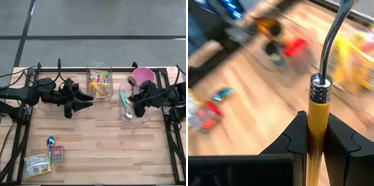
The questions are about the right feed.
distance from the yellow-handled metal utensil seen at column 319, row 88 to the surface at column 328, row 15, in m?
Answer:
Just about 0.610 metres.
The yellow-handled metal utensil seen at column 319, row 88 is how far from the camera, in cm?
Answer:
It's 7.6 centimetres away.
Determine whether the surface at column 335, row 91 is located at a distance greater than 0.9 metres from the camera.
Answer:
no
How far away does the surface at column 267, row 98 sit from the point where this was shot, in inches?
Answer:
Roughly 20.7 inches.
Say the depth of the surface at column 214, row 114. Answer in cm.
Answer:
Approximately 53.4 centimetres.
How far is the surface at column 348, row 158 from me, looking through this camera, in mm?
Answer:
The surface at column 348, row 158 sits about 60 millimetres away.
